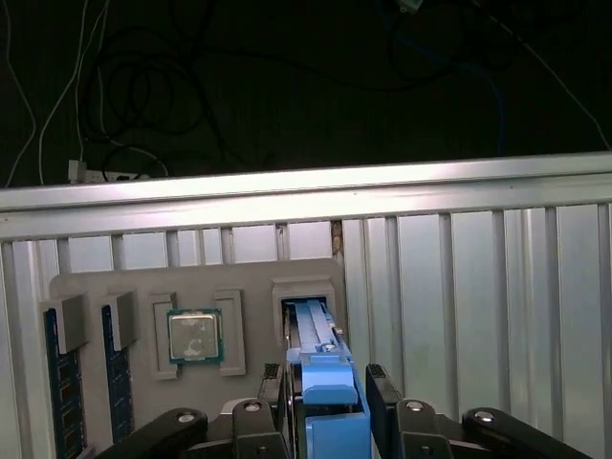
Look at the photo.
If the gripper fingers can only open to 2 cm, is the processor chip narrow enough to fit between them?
No

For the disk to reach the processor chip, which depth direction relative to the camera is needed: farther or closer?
farther

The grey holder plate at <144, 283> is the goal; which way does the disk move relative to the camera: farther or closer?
farther

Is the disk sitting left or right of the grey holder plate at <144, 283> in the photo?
right

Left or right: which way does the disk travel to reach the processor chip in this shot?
left

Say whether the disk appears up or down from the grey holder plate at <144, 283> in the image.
down

